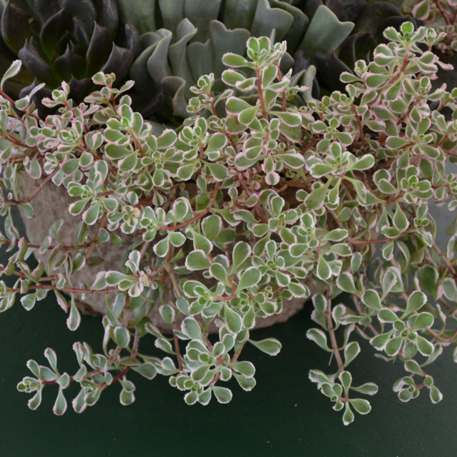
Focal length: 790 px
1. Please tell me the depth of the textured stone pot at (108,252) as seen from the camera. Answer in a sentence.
The camera is separated from the textured stone pot at (108,252) by 53.6 centimeters.
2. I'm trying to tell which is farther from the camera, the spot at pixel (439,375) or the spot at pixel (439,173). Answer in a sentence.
Checking the spot at pixel (439,375) against the spot at pixel (439,173), the farther from the camera turns out to be the spot at pixel (439,375).
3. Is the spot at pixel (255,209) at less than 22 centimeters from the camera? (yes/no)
No
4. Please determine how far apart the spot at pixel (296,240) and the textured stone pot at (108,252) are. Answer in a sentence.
The estimated distance from the textured stone pot at (108,252) to the spot at pixel (296,240) is 14.8 centimeters.
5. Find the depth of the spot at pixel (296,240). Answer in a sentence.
Measured from the camera, the spot at pixel (296,240) is 44.8 centimeters away.
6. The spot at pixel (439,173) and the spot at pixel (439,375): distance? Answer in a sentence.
The real-world distance between the spot at pixel (439,173) and the spot at pixel (439,375) is approximately 16.2 centimeters.
